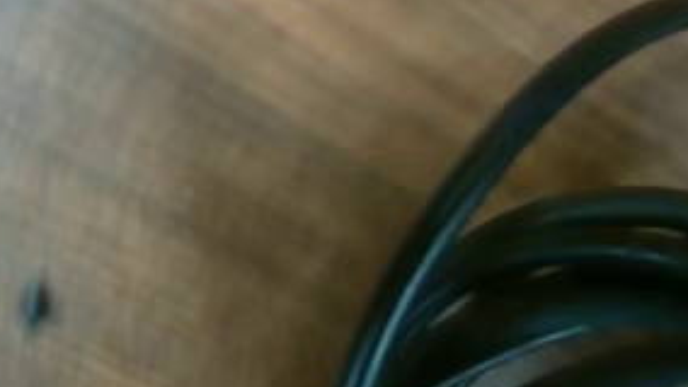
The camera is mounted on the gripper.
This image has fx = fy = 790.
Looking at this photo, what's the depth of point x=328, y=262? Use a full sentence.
The estimated depth of point x=328, y=262 from the camera is 89 mm.
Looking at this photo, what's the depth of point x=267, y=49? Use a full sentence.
The estimated depth of point x=267, y=49 from the camera is 84 mm.
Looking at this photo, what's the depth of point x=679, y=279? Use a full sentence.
The estimated depth of point x=679, y=279 from the camera is 84 mm.
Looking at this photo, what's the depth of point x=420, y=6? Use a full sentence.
The estimated depth of point x=420, y=6 from the camera is 86 mm.
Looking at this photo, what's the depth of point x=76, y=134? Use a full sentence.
The estimated depth of point x=76, y=134 from the camera is 82 mm.
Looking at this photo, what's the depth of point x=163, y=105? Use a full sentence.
The estimated depth of point x=163, y=105 from the camera is 83 mm.
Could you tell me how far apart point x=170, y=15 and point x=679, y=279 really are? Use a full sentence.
A string stretched from point x=170, y=15 to point x=679, y=279 would measure 60 mm.
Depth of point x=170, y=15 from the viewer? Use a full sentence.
Point x=170, y=15 lies at roughly 81 mm from the camera.
